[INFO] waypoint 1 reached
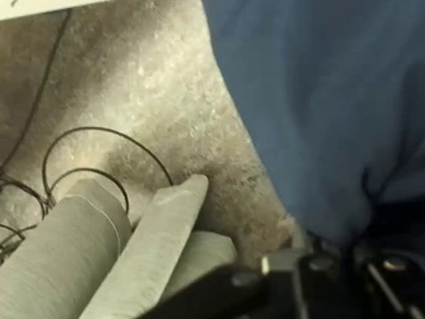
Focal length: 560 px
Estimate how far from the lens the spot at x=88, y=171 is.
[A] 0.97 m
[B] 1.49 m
B

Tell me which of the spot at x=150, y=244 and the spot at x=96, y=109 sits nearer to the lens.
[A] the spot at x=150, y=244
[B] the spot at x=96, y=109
A

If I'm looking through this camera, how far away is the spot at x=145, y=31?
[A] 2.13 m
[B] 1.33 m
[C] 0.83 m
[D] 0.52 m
B

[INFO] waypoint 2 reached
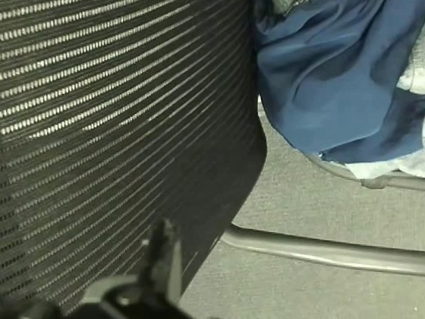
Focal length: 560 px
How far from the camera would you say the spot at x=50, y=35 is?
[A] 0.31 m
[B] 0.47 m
A

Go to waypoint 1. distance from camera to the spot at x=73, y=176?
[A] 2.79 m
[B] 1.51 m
B

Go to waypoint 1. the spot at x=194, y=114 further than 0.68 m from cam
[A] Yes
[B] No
A

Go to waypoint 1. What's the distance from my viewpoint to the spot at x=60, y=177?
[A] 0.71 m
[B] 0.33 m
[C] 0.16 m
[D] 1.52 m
D

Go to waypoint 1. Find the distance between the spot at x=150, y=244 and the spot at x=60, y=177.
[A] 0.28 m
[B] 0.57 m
B

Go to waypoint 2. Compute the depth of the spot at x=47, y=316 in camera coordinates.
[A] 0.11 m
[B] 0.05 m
A

